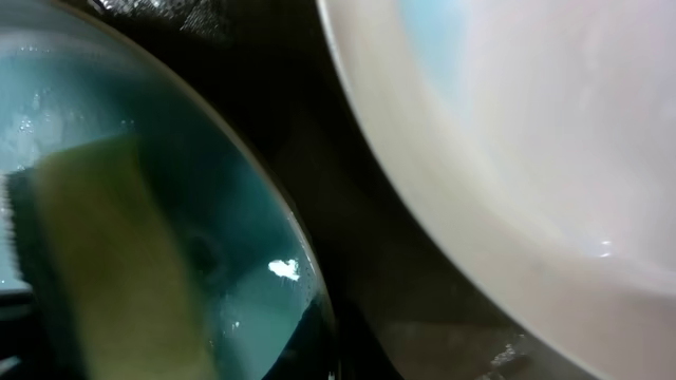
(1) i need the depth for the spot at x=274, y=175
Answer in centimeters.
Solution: Approximately 9.3 cm.
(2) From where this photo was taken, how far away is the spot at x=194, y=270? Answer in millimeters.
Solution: 91 mm or so.
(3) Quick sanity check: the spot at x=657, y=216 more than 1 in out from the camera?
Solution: Yes
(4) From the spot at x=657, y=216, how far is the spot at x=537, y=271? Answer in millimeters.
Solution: Just about 27 mm.
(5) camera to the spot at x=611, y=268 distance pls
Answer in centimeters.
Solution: That's 8.1 cm.
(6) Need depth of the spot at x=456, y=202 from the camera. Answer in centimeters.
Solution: Depth: 8.1 cm.
